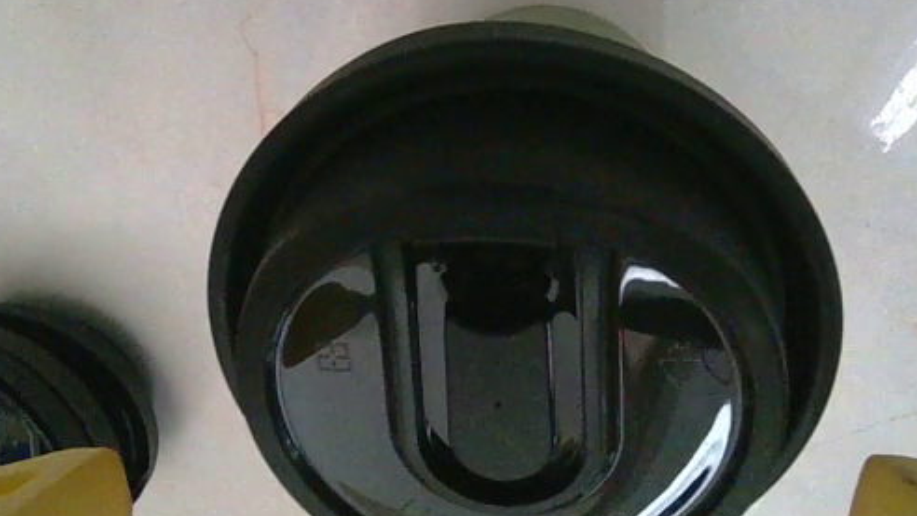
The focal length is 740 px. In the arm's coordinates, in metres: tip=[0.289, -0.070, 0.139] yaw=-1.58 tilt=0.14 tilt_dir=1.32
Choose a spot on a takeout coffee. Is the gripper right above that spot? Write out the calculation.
Takeout coffee: pixel (522, 321)
Where the gripper would land: (494, 473)
Gap right in the image ≈ 0.003 m
Gap up in the image ≈ 0.024 m
Image right, in the arm's axes = (cos(yaw), sin(yaw)) = (cos(-1.58), sin(-1.58)) = (-0.009, -1.000)
Image up, in the arm's axes = (-sin(yaw), cos(yaw)) = (1.000, -0.009)
Move = gap right × image right + gap up × image up = 0.003 × (-0.009, -1.000) + 0.024 × (1.000, -0.009) = (0.024, -0.003) m
Target = tip + move = (0.289, -0.070) + (0.024, -0.003) = (0.313, -0.073) m
Distance to move = √(0.024² + (-0.003)²) = 0.024 m
Lined up (within 0.02 m)? 0.024 ≥ 0.02, so no
